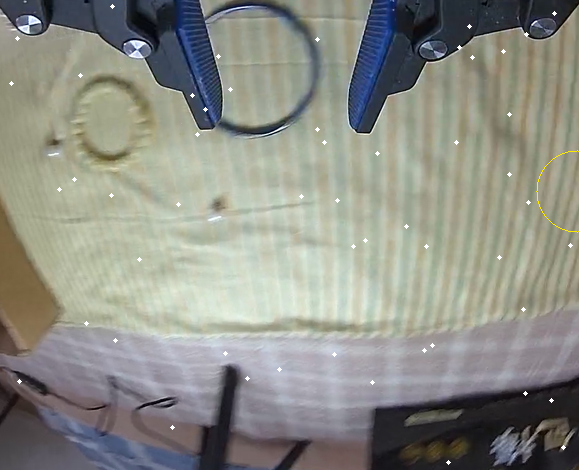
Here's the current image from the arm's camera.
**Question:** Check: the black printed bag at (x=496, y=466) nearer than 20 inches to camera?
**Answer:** yes

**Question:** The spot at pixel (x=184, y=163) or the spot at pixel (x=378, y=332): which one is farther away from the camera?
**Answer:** spot at pixel (x=378, y=332)

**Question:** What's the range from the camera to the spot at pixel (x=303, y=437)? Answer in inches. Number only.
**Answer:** 14.2

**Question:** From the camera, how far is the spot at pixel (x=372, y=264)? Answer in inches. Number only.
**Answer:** 8.8

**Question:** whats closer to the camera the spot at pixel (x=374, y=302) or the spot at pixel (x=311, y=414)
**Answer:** spot at pixel (x=374, y=302)

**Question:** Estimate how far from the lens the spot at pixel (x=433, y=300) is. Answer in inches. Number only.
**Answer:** 9.0

